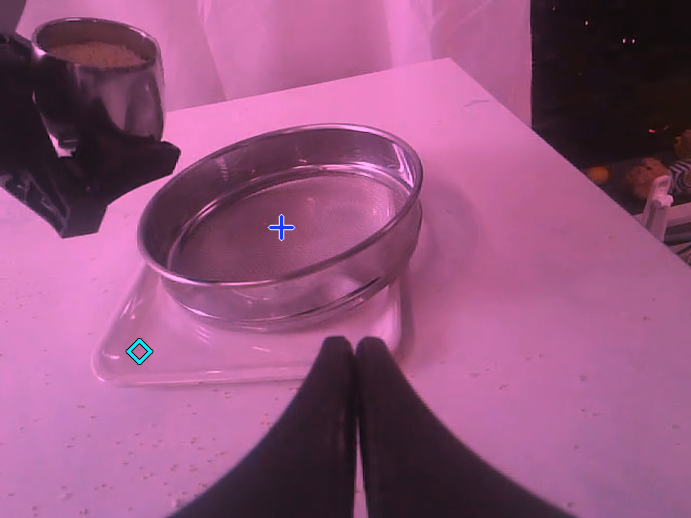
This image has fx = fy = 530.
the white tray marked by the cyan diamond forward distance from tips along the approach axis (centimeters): 20.7
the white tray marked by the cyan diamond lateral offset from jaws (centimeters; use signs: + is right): -13.5
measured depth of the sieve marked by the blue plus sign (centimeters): 44.2
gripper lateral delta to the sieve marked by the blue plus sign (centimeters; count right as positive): -5.0
